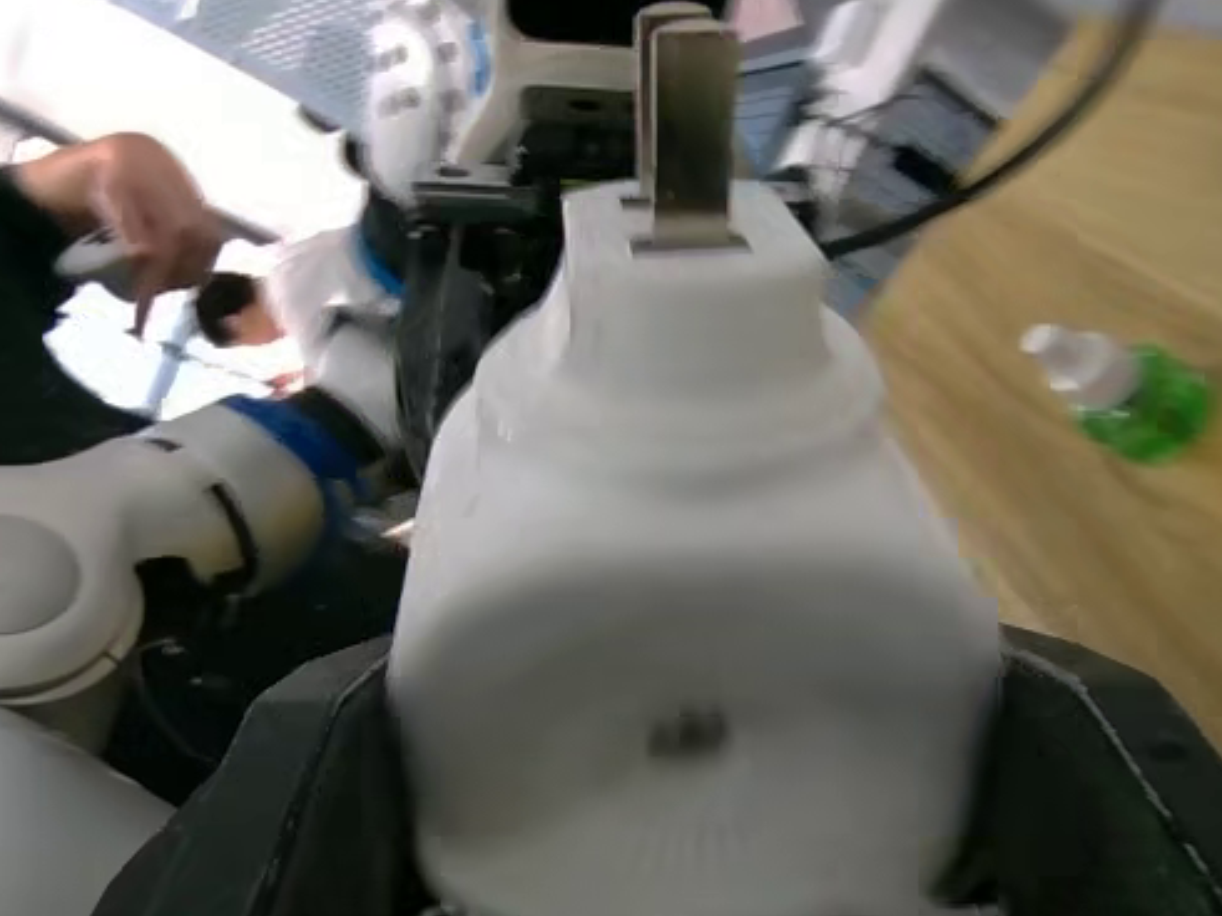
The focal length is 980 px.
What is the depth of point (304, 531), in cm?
34.0
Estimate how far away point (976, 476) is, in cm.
54.6
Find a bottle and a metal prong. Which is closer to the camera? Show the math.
Bottle: pixel (1143, 406), depth ≈ 40.2 cm
Metal prong: pixel (695, 53), depth ≈ 7.8 cm
Comparison: 7.8 < 40.2
Closer to the camera: metal prong
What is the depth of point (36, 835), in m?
0.223
